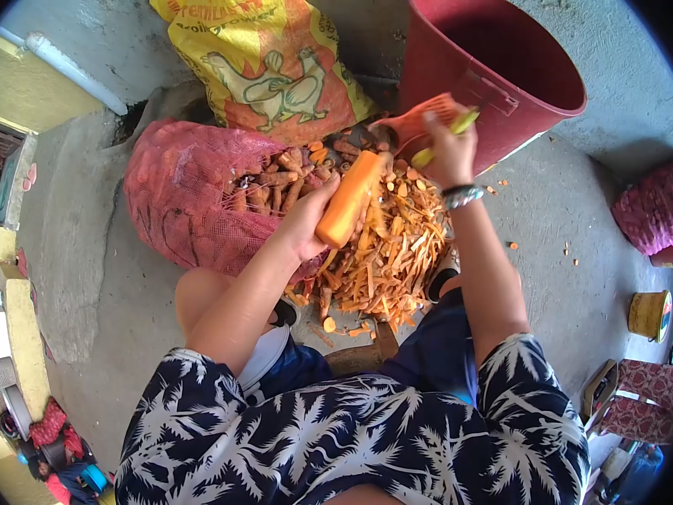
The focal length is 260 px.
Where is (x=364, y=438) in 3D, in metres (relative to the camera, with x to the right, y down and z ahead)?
(0.027, 0.161, 0.181)

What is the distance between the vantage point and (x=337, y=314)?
79.2 centimetres

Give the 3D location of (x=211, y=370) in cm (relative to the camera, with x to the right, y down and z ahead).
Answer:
(-13.5, 13.0, 23.7)

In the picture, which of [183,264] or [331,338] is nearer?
[183,264]

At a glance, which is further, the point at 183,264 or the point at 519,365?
the point at 183,264

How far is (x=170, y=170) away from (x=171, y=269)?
44.6cm

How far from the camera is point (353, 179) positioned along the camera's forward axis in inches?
11.96

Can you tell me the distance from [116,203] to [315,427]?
129.2cm

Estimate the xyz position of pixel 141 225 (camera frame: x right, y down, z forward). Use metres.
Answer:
(-0.576, -0.085, 0.605)

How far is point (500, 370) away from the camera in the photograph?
0.214 metres

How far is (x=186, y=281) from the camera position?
34.7 cm

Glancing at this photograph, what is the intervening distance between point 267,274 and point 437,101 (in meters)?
0.316

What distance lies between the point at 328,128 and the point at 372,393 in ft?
2.330

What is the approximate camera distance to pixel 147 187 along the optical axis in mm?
558

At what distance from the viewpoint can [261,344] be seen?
0.361 m

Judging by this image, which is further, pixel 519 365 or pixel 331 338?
pixel 331 338

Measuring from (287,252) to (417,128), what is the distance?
0.780 ft

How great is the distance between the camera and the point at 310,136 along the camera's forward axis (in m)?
0.720

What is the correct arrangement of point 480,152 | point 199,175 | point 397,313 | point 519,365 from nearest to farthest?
point 519,365 → point 480,152 → point 199,175 → point 397,313

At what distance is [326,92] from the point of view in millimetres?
622

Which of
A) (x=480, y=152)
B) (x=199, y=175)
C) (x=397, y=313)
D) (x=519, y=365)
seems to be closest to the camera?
(x=519, y=365)

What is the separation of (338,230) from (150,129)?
2.693 ft

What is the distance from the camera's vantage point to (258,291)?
0.959ft
